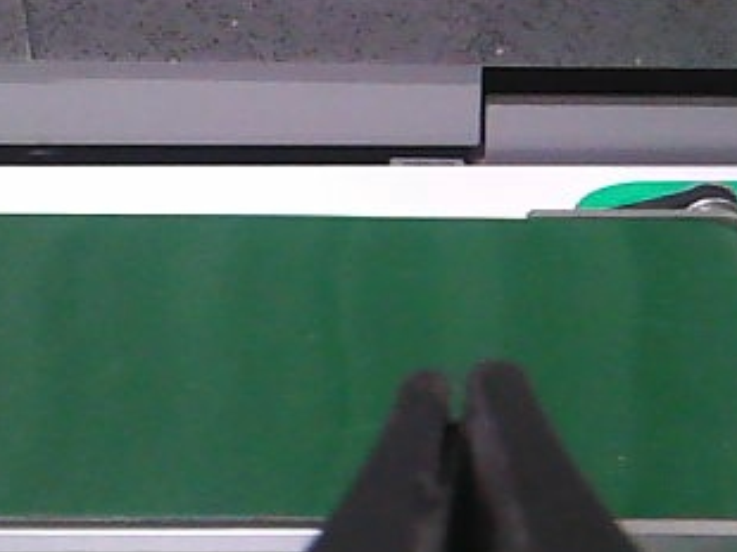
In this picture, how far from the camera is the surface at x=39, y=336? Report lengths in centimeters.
35

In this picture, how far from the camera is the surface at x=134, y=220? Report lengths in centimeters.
42

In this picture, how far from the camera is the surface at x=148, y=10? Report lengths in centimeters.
56

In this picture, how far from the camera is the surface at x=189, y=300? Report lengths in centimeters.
37

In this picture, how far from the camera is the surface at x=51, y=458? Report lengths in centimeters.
31

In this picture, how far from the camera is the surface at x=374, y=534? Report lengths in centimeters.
8

